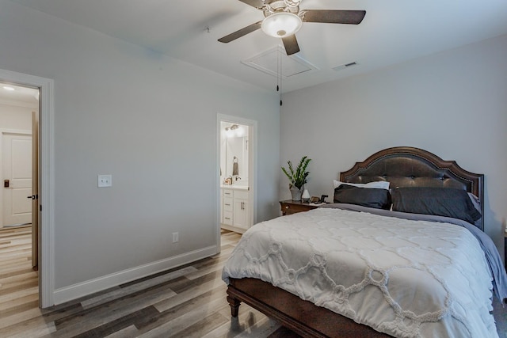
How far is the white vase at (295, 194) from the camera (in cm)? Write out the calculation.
Edges: (295, 186), (295, 201)
True size ~ 24.4 cm
Size in the image = 201 - 186 = 15 px
Focal length ~ 250 px
Depth = focal length * true size / size in the image = 250 * 24.4 / 15 = 406.7 cm
